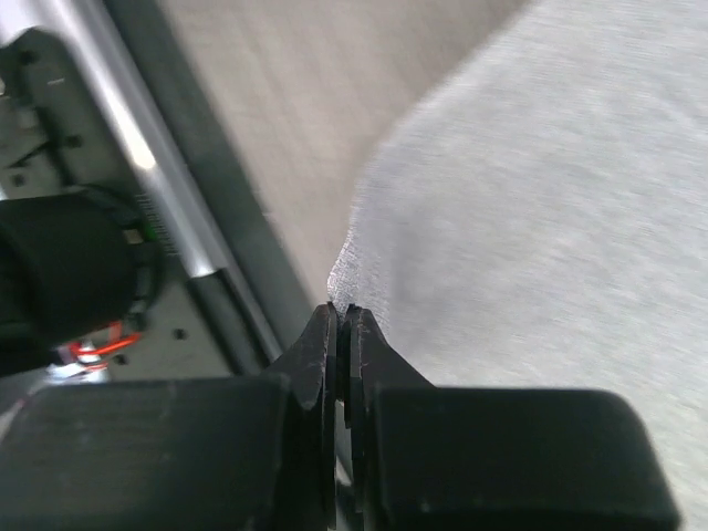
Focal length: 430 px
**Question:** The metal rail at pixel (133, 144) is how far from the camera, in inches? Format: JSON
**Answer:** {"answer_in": 7.8}

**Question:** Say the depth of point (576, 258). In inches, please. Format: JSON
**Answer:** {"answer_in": 6.5}

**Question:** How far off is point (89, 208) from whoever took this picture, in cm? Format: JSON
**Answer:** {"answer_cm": 18.2}

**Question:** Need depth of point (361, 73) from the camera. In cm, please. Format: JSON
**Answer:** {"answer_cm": 16.8}

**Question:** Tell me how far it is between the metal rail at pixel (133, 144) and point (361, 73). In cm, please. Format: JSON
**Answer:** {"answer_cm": 11.0}

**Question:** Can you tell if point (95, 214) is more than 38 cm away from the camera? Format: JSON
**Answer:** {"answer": false}

